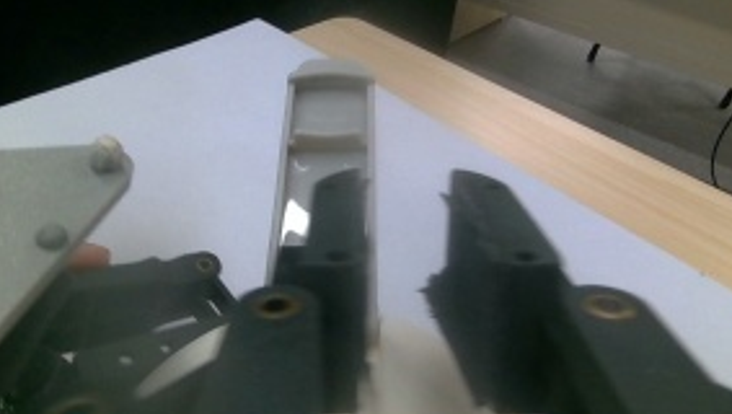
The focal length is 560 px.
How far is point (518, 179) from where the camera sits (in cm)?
32.9

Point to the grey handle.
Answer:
(327, 117)

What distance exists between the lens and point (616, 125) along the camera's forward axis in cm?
157.7

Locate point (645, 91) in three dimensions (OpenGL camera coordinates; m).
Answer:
(0.849, 0.351, -1.702)

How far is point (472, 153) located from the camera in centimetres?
34.7

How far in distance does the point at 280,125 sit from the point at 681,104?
1623 mm

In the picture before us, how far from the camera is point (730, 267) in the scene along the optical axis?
0.309 m

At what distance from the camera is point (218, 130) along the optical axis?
0.368m

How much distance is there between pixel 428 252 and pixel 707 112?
1663 millimetres

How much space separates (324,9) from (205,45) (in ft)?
1.787

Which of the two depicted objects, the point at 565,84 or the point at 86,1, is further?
the point at 565,84

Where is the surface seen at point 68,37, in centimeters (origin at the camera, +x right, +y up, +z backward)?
(-35.8, 20.4, -66.0)

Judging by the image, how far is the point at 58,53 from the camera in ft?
2.161

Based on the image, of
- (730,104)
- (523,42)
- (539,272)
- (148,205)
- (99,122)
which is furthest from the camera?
(523,42)

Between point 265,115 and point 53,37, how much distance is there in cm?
42.4

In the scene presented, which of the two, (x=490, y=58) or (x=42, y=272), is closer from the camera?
(x=42, y=272)

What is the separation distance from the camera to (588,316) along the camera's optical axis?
2.68 inches

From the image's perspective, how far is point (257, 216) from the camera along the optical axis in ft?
1.007
